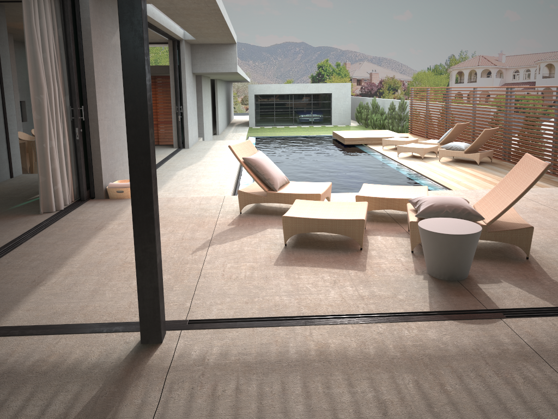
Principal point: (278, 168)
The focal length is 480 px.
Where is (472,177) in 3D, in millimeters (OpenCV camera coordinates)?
(3810, 157, 9472)

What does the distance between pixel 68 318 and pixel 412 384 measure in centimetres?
221

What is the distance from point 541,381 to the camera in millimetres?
2389

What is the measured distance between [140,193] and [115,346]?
3.00ft

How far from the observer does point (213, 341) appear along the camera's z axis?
2.82 metres

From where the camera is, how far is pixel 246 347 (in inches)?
108

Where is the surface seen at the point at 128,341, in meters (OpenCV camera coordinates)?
(-0.89, 1.02, 2.84)

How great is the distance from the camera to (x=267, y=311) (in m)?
3.24

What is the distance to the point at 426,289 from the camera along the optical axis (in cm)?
354

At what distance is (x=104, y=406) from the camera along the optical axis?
226 centimetres

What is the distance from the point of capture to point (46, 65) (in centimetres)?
587

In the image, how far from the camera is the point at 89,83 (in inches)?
254

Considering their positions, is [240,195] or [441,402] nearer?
[441,402]

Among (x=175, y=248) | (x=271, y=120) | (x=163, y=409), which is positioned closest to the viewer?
(x=163, y=409)

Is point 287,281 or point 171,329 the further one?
point 287,281

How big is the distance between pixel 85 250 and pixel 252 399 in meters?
2.86

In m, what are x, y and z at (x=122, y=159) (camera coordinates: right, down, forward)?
(-2.49, -0.15, 7.67)

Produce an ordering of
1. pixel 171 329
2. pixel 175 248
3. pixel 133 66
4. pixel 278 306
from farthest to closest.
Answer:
pixel 175 248 → pixel 278 306 → pixel 171 329 → pixel 133 66

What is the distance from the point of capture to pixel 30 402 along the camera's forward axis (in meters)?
2.29

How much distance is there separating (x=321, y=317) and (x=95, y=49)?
5.05 m

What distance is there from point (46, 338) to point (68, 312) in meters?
0.39

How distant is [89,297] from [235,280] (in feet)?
3.51

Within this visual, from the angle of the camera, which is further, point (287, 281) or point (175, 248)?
point (175, 248)
